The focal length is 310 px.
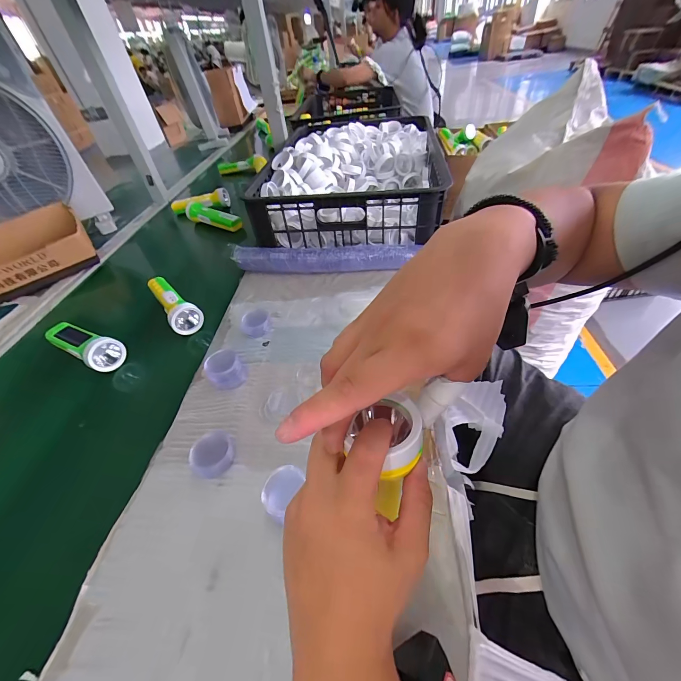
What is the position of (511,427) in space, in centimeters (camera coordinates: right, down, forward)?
(24.9, 12.6, 45.2)

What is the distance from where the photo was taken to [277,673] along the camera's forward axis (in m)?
0.235

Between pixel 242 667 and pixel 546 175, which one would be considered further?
pixel 546 175

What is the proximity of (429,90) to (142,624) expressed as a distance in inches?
84.97

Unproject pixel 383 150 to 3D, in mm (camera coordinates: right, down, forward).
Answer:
(107, -468, 765)

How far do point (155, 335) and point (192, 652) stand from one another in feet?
3.287

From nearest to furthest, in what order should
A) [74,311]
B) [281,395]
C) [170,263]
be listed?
[281,395] < [74,311] < [170,263]

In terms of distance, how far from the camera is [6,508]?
2.526ft

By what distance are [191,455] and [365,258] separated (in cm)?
42.7

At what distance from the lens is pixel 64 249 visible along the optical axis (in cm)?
67.2

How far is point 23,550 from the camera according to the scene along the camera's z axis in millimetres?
798

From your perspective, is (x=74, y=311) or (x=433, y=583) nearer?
(x=433, y=583)

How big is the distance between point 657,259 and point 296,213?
0.526 m

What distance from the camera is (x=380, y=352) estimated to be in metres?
0.159

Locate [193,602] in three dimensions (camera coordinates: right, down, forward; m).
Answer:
(-0.129, 0.231, 0.273)

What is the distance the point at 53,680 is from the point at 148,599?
0.073 m

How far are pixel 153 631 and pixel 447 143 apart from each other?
1.512m

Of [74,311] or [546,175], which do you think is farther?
[74,311]

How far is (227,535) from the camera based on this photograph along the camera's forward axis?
30.4 cm

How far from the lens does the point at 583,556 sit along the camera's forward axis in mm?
261

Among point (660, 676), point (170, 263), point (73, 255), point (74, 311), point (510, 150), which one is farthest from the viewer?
point (170, 263)

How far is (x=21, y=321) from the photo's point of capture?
1.931ft

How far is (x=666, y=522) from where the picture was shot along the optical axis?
203 mm
